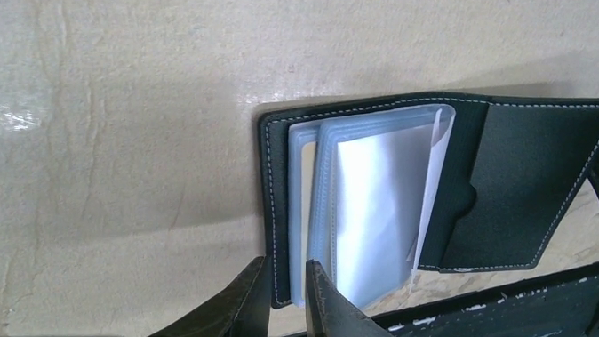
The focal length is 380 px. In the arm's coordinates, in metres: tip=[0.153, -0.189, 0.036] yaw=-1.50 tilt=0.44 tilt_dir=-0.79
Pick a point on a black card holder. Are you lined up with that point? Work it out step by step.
Black card holder: at (525, 142)
Where the gripper would land: (270, 230)
Error right in the image ≈ 0.117 m
Error up in the image ≈ 0.033 m
Image right, in the arm's axes = (cos(yaw), sin(yaw)) = (cos(-1.50), sin(-1.50)) = (0.071, -0.997)
Image up, in the arm's axes = (-sin(yaw), cos(yaw)) = (0.997, 0.071)
Move = error right * image right + error up * image up = 0.117 * (0.071, -0.997) + 0.033 * (0.997, 0.071) = (0.041, -0.114) m
New position = tip + move = (0.153, -0.189) + (0.041, -0.114) = (0.194, -0.303) m
Distance to move = sqrt(0.041^2 + (-0.114)^2) = 0.121 m
Lined up (within 0.02 m)? 0.121 >= 0.02, so no
